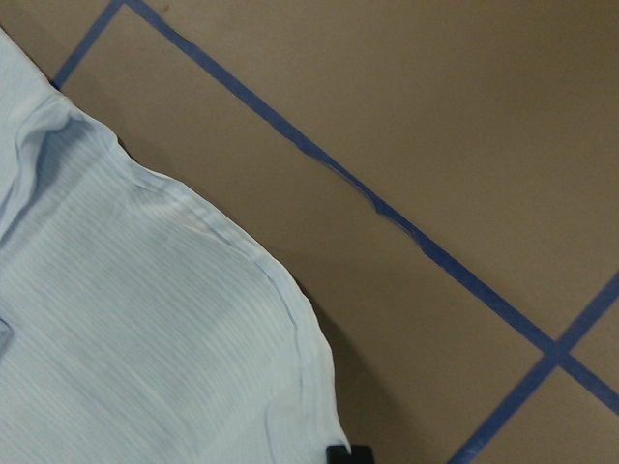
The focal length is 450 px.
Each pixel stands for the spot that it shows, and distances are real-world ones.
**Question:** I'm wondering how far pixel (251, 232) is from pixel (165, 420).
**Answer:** From pixel (165, 420) to pixel (251, 232) it is 14.9 cm.

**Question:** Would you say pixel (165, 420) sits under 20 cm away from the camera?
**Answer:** no

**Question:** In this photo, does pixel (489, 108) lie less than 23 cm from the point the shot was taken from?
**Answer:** no

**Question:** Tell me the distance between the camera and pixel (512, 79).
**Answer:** Pixel (512, 79) sits 29.0 cm from the camera.

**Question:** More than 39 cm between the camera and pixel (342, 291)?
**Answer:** no

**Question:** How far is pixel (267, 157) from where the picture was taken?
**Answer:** In this image, the depth of pixel (267, 157) is roughly 31.6 cm.

